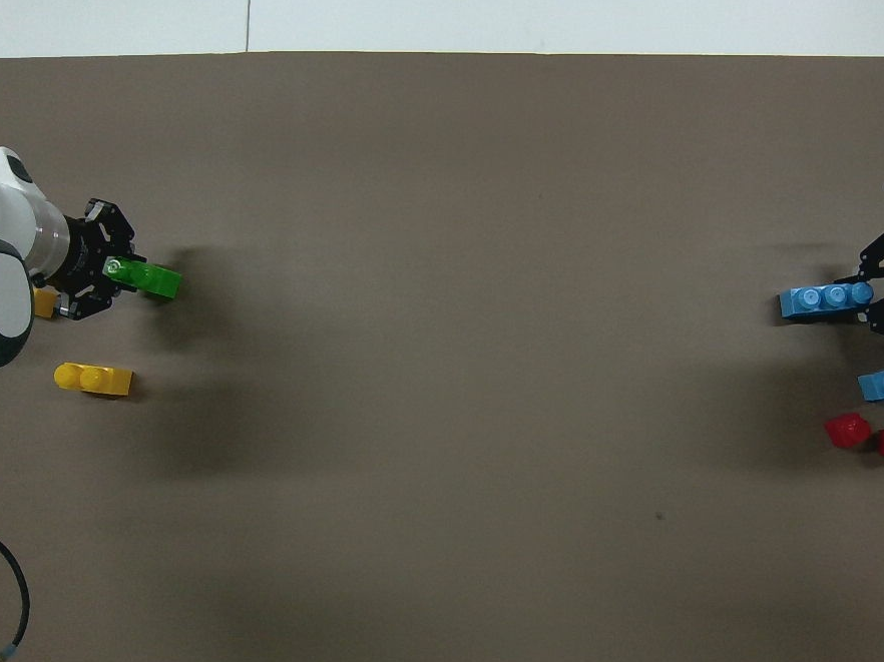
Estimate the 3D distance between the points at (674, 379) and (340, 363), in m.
0.42
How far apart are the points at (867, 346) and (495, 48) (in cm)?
61.0
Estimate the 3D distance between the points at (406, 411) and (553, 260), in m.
0.26
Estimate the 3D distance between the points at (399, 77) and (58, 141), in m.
0.45
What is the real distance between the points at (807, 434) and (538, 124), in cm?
51.7
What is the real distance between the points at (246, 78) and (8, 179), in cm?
34.2
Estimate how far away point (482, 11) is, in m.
0.91
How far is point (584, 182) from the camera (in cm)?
88.5
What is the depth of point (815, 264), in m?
0.87
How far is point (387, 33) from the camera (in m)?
0.91
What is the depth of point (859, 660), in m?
0.81
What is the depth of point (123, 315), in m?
0.85
